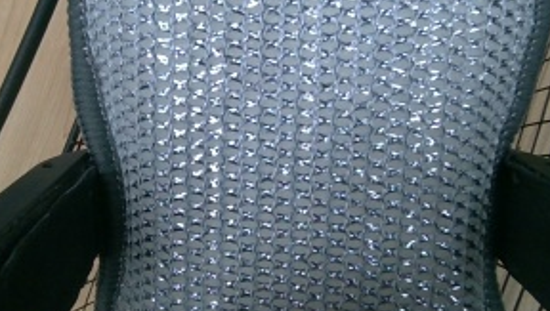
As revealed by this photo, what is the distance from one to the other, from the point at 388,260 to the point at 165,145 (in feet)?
0.155

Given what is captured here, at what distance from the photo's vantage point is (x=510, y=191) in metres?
0.083

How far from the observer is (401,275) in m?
0.081

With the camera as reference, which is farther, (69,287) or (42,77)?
(42,77)

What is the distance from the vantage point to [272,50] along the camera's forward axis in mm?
74

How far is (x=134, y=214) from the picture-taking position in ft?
0.259

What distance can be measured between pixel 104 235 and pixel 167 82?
35 mm

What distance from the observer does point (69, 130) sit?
22.1cm

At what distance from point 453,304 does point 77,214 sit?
74mm

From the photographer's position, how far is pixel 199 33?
0.072 metres

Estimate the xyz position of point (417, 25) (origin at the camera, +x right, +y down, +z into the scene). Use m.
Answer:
(0.025, -0.023, 0.074)

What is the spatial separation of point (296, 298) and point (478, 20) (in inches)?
2.40

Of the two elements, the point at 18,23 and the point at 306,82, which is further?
the point at 18,23

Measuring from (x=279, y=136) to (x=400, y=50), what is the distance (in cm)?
2.6

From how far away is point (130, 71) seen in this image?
0.241 feet

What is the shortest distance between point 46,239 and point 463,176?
0.074 metres

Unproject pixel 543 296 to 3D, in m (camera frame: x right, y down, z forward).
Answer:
(0.048, 0.025, 0.079)

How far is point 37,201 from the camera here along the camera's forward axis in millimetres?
65

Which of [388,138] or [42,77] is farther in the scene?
[42,77]

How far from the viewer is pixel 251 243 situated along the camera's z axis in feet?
0.257

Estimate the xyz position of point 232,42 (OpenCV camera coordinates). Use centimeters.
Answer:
(-0.8, -2.0, 7.2)
